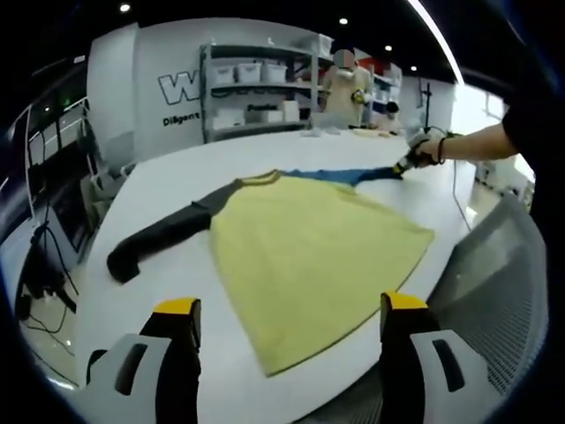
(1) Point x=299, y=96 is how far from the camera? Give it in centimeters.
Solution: Approx. 287.9 centimeters
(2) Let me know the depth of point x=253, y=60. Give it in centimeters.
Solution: Approx. 216.3 centimeters
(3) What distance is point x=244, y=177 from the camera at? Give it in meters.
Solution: Approx. 0.521 meters
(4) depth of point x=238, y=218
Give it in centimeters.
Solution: Approx. 34.7 centimeters
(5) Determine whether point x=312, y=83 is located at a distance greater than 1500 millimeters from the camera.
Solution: Yes
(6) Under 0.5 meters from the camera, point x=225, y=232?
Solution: Yes
